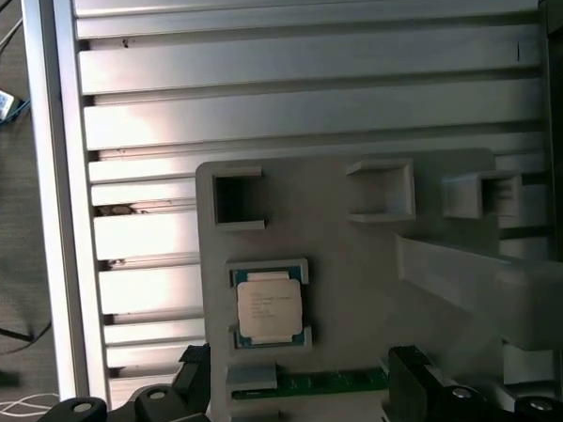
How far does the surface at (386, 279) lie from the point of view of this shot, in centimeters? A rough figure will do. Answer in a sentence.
The estimated depth of the surface at (386, 279) from the camera is 27cm.
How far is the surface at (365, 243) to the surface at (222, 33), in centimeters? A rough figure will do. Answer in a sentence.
The surface at (365, 243) and the surface at (222, 33) are 18cm apart.
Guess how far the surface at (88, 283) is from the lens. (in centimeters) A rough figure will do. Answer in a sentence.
The surface at (88, 283) sits 27cm from the camera.
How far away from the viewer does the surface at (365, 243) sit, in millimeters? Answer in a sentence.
Measured from the camera, the surface at (365, 243) is 267mm away.
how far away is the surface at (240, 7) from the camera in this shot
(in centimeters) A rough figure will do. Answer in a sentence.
From the viewpoint of this photo, the surface at (240, 7) is 27cm away.
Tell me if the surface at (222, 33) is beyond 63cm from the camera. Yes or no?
no
